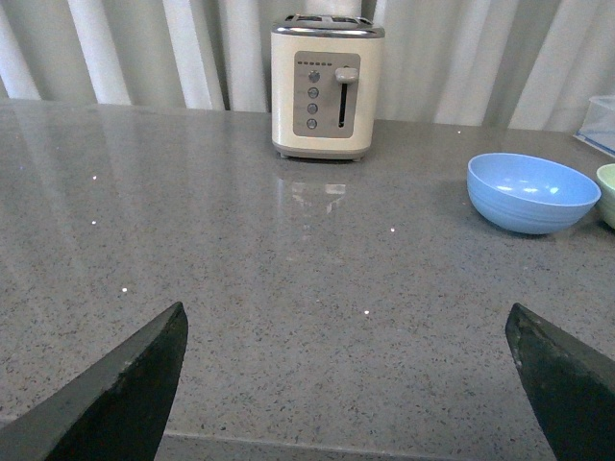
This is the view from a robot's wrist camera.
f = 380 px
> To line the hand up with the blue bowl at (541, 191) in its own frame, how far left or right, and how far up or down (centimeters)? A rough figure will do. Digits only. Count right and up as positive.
27, -11
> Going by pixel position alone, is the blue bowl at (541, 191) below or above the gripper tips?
above
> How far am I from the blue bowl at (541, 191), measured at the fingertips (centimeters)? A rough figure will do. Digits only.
45
